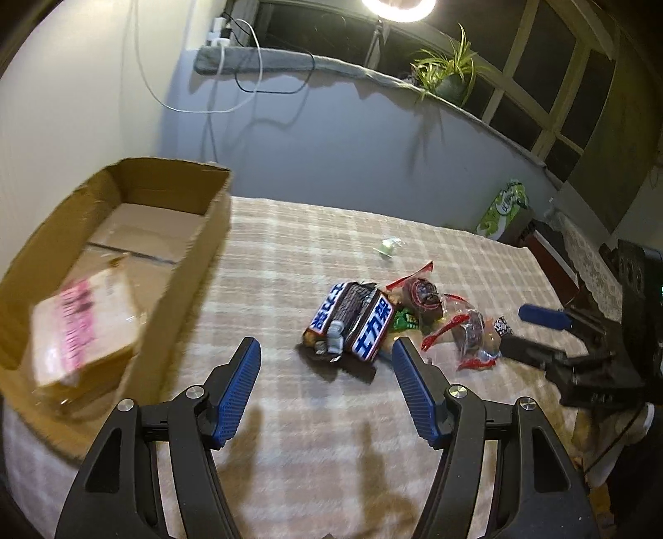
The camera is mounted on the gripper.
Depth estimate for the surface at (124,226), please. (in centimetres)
About 20.9 cm.
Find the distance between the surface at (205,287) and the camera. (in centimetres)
About 20.1 cm.
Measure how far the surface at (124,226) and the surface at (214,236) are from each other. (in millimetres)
About 124 mm.
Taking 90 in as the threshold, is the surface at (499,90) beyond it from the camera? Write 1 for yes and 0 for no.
0
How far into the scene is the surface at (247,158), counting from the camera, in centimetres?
About 63.9 cm.
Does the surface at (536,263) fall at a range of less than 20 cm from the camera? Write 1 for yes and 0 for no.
0
